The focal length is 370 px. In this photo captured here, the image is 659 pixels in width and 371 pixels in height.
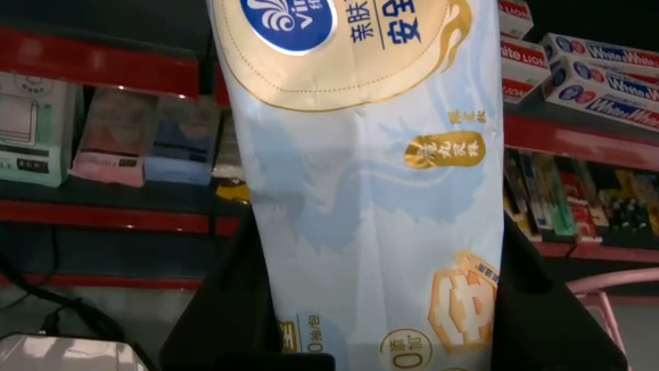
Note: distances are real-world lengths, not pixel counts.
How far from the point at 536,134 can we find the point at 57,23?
502 mm

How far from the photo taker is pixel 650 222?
949 millimetres

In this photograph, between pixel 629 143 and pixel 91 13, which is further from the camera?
pixel 629 143

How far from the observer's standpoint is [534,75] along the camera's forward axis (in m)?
0.392

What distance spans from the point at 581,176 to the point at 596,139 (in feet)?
1.991

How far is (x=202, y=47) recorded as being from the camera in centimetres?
35.1

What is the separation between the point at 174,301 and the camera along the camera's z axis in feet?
3.451

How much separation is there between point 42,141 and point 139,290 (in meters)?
0.558

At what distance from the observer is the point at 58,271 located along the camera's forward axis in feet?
3.120

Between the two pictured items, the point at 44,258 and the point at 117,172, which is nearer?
the point at 117,172

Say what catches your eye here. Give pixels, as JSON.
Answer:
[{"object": "pink cart rail", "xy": [639, 275]}]

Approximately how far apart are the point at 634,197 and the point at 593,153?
2.310 feet

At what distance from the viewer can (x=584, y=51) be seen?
44.8cm

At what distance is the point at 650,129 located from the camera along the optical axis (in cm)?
48.6

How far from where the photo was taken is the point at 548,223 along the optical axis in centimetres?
87.2

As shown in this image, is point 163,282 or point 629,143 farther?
point 163,282

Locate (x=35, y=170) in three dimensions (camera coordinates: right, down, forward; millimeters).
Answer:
(-499, -26, 636)

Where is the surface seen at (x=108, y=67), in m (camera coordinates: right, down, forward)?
(-0.201, -0.107, 0.341)
